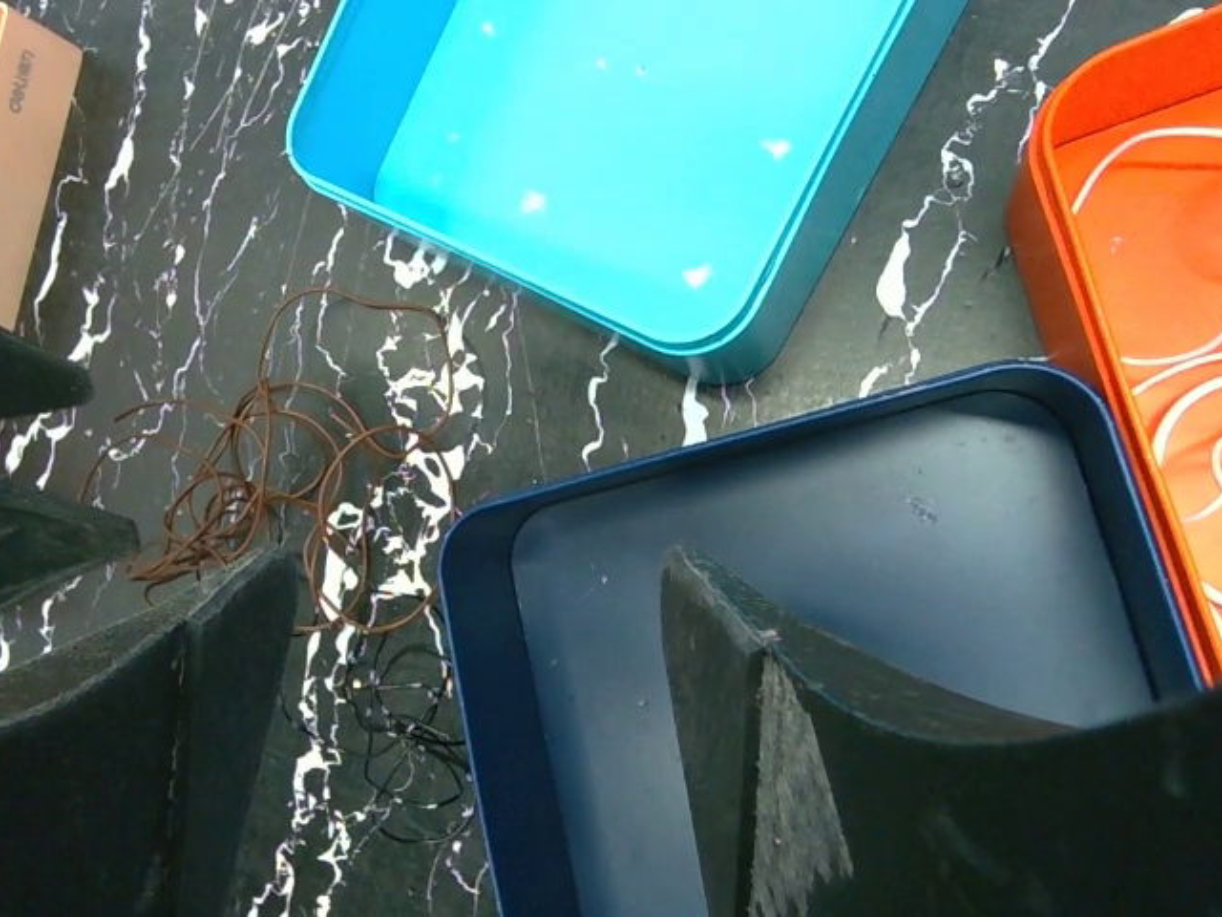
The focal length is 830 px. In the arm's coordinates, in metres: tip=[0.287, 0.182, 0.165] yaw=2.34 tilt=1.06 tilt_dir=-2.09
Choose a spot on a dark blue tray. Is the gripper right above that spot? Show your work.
Dark blue tray: pixel (927, 511)
Spot straight below the gripper: (683, 565)
Error right in the picture ≈ 0.076 m
Error up in the picture ≈ 0.015 m
Picture right, in the arm's axes = (cos(yaw), sin(yaw)) = (cos(2.34), sin(2.34)) = (-0.696, 0.718)
Picture up, in the arm's axes = (-sin(yaw), cos(yaw)) = (-0.718, -0.696)
Move = error right × picture right + error up × picture up = 0.076 × (-0.696, 0.718) + 0.015 × (-0.718, -0.696) = (-0.064, 0.044) m
Goal = tip + move = (0.287, 0.182) + (-0.064, 0.044) = (0.223, 0.226) m
Length of the move = √((-0.064)² + 0.044²) = 0.078 m
Lined up (within 0.02 m)? 0.078 ≥ 0.02, so no
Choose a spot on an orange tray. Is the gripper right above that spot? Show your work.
Orange tray: pixel (1135, 268)
Spot straight below the gripper: (683, 565)
Error right in the picture ≈ 0.134 m
Error up in the picture ≈ 0.082 m
Picture right, in the arm's axes = (cos(yaw), sin(yaw)) = (cos(2.34), sin(2.34)) = (-0.696, 0.718)
Picture up, in the arm's axes = (-sin(yaw), cos(yaw)) = (-0.718, -0.696)
Move = error right × picture right + error up × picture up = 0.134 × (-0.696, 0.718) + 0.082 × (-0.718, -0.696) = (-0.152, 0.039) m
Goal = tip + move = (0.287, 0.182) + (-0.152, 0.039) = (0.135, 0.221) m
Length of the move = √((-0.152)² + 0.039²) = 0.157 m
Lined up (within 0.02 m)? 0.157 ≥ 0.02, so no
